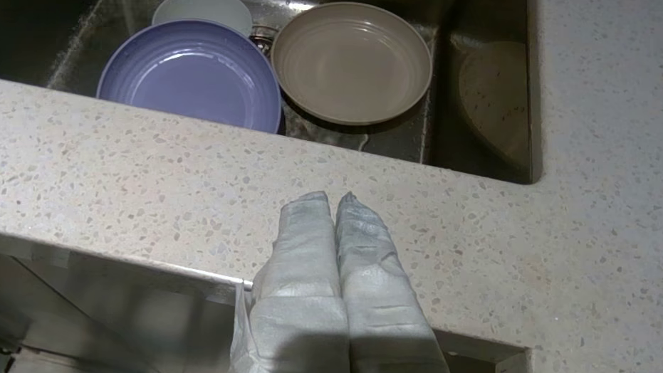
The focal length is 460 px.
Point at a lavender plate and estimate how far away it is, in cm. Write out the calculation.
Location: (187, 69)
Endpoints: (114, 52), (277, 84)
Apparent span = sqrt((277 - 114)^2 + (84 - 52)^2) = 166 px
Physical span: about 17.6 cm
Distance = focal length * physical span / apparent span = 460 * 17.6 / 166 = 48.8 cm
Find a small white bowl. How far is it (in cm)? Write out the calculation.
Location: (213, 5)
Endpoints: (160, 4), (250, 15)
Apparent span = sqrt((250 - 160)^2 + (15 - 4)^2) = 91 px
Physical span: about 11.8 cm
Distance = focal length * physical span / apparent span = 460 * 11.8 / 91 = 59.6 cm
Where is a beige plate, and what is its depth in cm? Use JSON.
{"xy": [352, 64], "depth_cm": 58.4}
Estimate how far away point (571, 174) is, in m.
0.276
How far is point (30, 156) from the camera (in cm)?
26.6
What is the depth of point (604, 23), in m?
0.337
